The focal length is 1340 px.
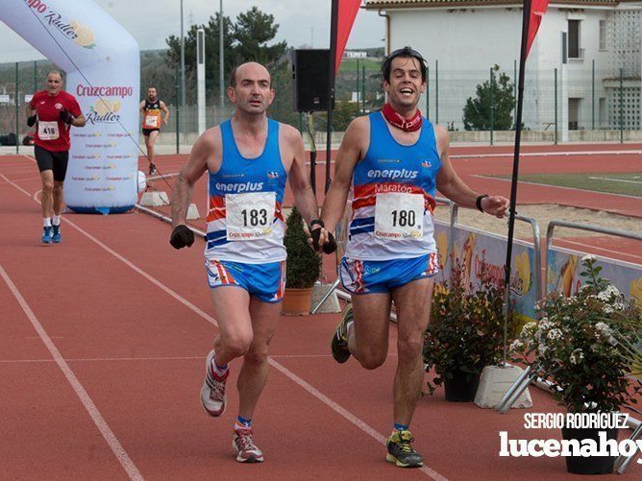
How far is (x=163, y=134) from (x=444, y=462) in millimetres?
46570

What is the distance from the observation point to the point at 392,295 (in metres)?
7.07

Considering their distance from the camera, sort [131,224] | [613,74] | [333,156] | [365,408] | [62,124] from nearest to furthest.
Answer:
[365,408], [62,124], [131,224], [333,156], [613,74]

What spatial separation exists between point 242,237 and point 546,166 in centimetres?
3123

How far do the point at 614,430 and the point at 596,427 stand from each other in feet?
0.31

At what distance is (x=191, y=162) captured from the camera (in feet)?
22.7

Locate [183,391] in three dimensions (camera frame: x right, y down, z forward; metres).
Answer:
(-0.88, 0.96, 8.56)

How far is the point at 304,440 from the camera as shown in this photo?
7270 millimetres

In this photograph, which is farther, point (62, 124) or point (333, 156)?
point (333, 156)

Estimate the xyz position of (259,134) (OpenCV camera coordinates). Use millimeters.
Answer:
(-313, -542, 6880)

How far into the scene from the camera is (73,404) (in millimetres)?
8137

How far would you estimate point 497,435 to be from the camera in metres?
7.39

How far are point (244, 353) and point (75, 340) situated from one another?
3942 mm

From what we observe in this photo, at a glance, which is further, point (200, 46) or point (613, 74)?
point (613, 74)

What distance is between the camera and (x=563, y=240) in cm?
1713

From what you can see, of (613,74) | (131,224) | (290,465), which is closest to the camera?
(290,465)

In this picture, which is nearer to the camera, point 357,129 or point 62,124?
point 357,129

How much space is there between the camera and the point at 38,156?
54.7 feet

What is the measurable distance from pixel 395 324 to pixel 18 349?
3216mm

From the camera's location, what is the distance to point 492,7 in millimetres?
63605

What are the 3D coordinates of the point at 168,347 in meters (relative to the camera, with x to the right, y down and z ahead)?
(-1.16, 0.81, 10.19)

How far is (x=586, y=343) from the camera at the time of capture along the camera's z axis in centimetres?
651

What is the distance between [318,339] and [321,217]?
3.66 m
